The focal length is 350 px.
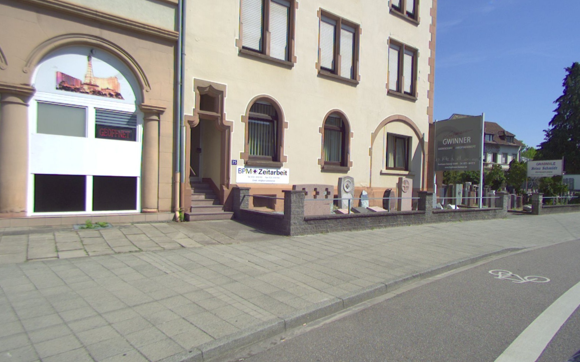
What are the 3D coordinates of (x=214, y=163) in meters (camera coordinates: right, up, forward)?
(-2.21, 0.48, 10.38)

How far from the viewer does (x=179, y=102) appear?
9974 millimetres

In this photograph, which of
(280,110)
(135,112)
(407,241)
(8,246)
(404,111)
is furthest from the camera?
(404,111)

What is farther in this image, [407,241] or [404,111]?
[404,111]

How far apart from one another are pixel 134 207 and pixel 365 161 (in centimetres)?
885

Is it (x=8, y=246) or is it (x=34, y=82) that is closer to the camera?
(x=8, y=246)

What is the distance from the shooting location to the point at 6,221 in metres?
7.52

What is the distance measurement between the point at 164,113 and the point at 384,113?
9.09m

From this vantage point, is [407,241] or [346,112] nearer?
[407,241]

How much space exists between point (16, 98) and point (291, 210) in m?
6.74

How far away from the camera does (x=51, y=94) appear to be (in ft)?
26.8

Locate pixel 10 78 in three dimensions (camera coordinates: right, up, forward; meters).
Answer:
(-6.08, 2.15, 7.76)

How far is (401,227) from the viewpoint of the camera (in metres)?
10.5

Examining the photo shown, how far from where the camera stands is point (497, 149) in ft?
187

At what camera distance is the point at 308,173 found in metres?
12.4

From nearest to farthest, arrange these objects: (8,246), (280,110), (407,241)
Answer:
(8,246) < (407,241) < (280,110)

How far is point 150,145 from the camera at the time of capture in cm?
927

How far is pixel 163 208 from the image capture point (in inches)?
373

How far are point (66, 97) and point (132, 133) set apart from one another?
1.59m

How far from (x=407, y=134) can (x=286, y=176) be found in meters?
6.87

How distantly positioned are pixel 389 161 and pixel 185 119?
9105 millimetres

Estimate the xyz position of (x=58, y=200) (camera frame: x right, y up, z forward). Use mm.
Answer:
(-5396, -437, 8285)

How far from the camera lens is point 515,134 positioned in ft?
190
